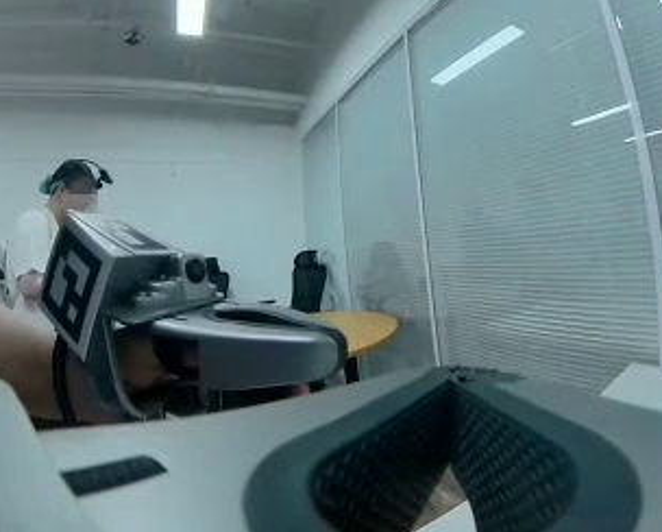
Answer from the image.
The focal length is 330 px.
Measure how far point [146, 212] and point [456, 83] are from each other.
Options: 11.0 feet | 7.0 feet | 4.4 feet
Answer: 11.0 feet
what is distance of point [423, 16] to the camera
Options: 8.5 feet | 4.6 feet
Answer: 4.6 feet
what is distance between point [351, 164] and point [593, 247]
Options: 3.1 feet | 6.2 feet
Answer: 6.2 feet
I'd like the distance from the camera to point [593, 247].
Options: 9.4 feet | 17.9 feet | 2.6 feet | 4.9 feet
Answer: 2.6 feet
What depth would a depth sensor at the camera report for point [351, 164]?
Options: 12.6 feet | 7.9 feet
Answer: 7.9 feet
